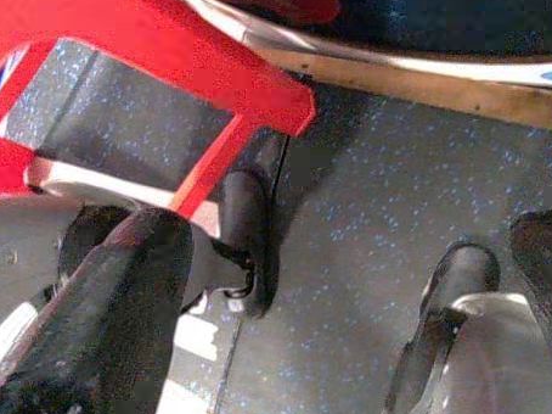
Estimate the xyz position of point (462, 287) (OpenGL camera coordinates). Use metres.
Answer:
(0.206, -0.089, -0.546)

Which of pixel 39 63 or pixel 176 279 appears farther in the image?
pixel 39 63

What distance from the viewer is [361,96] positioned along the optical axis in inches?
25.36

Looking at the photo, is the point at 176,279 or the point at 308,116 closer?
the point at 176,279

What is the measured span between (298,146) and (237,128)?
0.421ft

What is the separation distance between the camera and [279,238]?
0.669 m

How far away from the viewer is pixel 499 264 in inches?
23.13

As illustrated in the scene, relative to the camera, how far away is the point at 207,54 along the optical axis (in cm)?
44.2

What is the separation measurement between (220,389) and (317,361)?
0.518 ft

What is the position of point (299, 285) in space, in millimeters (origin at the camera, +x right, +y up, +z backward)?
(32, -105, -661)

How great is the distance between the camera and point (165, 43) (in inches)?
15.65

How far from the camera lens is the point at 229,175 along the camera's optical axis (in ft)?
2.217

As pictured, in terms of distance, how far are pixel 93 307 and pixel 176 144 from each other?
681 mm

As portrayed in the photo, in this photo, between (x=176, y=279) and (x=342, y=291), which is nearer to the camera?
(x=176, y=279)

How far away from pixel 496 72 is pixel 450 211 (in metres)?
0.169

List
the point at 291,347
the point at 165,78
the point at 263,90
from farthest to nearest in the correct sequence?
1. the point at 291,347
2. the point at 263,90
3. the point at 165,78

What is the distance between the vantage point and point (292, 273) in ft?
2.178

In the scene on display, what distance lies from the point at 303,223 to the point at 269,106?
17.6 cm

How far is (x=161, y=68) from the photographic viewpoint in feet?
1.357

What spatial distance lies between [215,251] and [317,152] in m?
0.207

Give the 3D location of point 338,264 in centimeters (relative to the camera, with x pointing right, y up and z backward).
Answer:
(8.2, -7.5, -64.4)

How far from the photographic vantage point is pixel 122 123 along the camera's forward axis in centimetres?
75.2

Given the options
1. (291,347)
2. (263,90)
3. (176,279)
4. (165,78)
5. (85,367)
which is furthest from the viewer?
(291,347)
